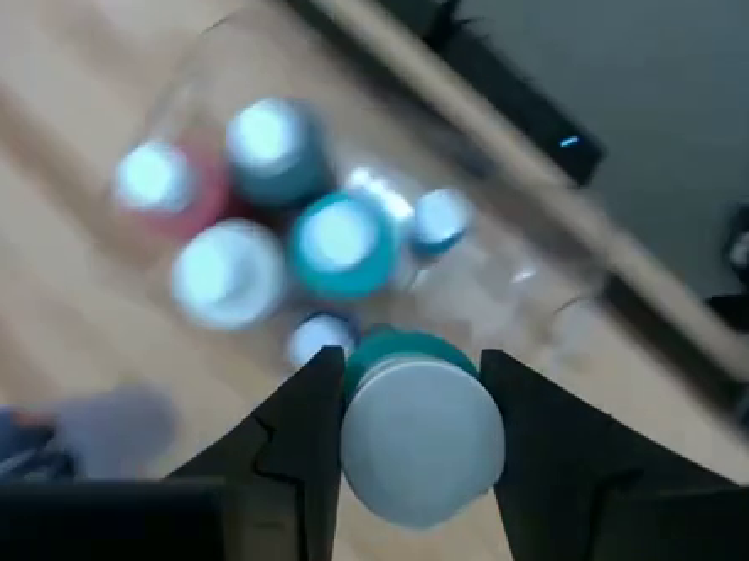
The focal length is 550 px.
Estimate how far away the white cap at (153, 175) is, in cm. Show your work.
Actual size ≈ 3.3 cm
Edges: (117, 175), (193, 175)
Apparent size = 193 − 117 = 76 px
Depth = focal length × actual size ÷ apparent size = 550 × 3.3 ÷ 76 = 23.9 cm
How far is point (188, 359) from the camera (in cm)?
40.0
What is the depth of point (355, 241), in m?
0.236
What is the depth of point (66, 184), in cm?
41.2
